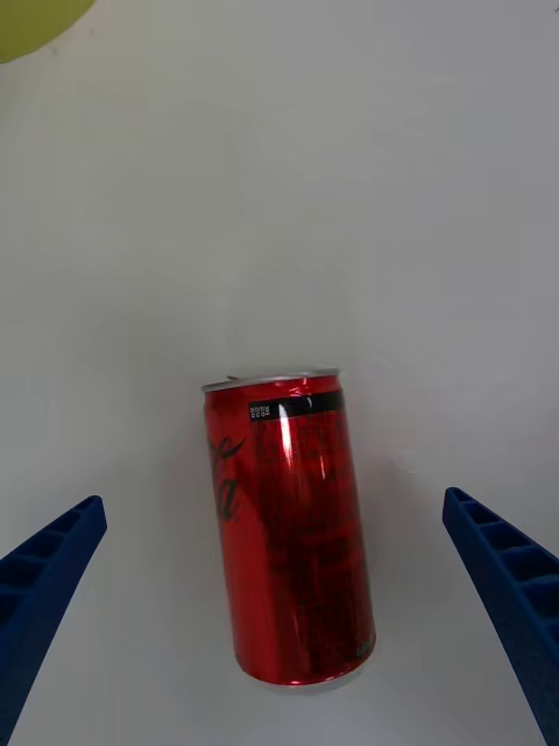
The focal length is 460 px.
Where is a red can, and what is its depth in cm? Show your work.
Location: (290, 530)
Opposite edges: (271, 378), (310, 684)
Size in pixels = √((310 − 271)² + (684 − 378)²) = 308 px
Actual size ≈ 9.8 cm
Depth = focal length × actual size ÷ size in pixels = 460 × 9.8 ÷ 308 = 14.6 cm
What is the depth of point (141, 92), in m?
0.21
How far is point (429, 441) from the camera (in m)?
0.18
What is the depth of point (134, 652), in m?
0.21
